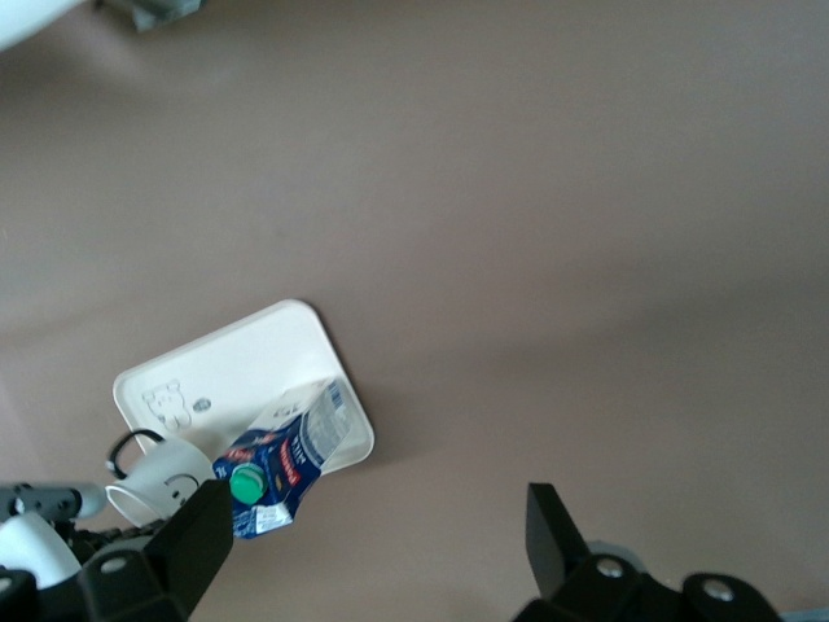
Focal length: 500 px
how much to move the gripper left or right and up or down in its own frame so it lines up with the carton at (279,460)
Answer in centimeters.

left: 11.2 cm and down: 10.7 cm

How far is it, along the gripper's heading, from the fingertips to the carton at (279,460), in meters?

around 0.280 m

